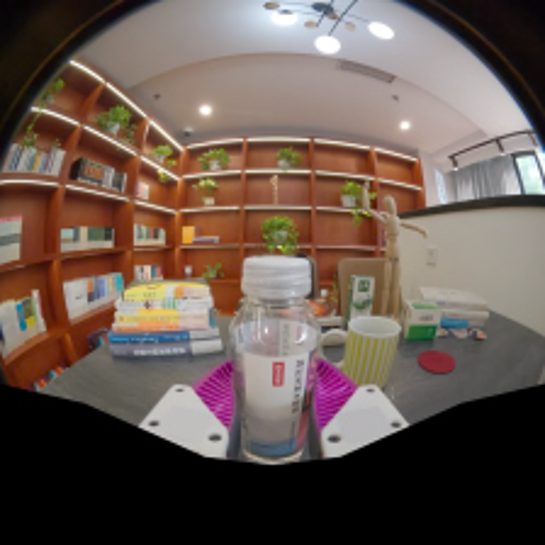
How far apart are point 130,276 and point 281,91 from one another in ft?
7.426

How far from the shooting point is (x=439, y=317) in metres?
0.354

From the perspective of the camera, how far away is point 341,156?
225.3 centimetres

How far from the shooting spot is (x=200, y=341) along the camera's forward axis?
344 mm

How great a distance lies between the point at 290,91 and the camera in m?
1.429

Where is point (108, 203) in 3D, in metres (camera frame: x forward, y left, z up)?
(1.525, 1.636, 0.673)

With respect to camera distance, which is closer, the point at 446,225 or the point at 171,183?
the point at 446,225

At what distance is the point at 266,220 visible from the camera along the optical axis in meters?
2.443

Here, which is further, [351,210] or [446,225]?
[351,210]

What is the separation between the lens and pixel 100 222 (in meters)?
1.474

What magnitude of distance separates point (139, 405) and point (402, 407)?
1.043 ft

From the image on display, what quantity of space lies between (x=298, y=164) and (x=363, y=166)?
2.768ft

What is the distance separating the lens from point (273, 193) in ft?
7.805

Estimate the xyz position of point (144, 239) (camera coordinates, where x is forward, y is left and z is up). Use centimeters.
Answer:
(195.5, 138.0, 33.8)

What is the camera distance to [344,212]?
2366 mm

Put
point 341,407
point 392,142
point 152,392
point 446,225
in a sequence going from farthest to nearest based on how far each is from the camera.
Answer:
point 392,142 → point 446,225 → point 152,392 → point 341,407

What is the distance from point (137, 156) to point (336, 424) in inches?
91.18

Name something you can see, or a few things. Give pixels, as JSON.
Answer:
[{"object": "table", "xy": [475, 366]}]
